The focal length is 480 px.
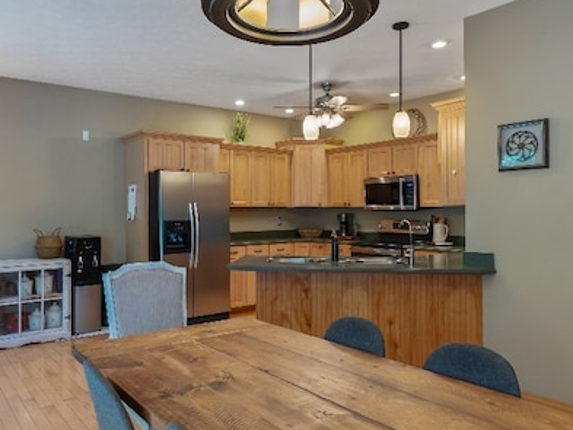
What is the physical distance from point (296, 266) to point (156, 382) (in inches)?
72.3

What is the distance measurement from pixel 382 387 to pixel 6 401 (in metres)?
2.81

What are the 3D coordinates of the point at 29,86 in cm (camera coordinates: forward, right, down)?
(482, -270, -135)

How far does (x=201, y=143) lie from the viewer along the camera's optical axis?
18.3ft

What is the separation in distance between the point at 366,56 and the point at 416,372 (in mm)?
3208

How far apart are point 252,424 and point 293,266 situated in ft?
6.81

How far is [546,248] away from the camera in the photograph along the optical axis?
315 centimetres

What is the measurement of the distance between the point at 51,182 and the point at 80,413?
282 centimetres

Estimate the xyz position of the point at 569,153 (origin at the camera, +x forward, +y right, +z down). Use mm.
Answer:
(3044, 1680, -368)

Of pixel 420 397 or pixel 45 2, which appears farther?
pixel 45 2

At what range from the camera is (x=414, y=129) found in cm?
592

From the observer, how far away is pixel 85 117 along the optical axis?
17.1 feet

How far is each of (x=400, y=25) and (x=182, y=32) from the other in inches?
63.7

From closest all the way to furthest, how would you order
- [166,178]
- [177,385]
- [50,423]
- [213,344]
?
1. [177,385]
2. [213,344]
3. [50,423]
4. [166,178]

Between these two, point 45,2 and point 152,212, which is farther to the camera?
point 152,212

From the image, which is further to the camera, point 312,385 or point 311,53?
point 311,53

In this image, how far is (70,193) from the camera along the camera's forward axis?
5.11 m

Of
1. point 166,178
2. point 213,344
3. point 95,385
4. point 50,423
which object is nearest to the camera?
point 95,385

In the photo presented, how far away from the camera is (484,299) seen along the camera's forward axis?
3406 millimetres

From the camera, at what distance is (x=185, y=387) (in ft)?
5.12

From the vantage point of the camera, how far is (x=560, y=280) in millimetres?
3089

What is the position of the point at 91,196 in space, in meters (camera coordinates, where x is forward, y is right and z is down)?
(5.26, -2.21, -0.21)

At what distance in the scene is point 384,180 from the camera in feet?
19.3
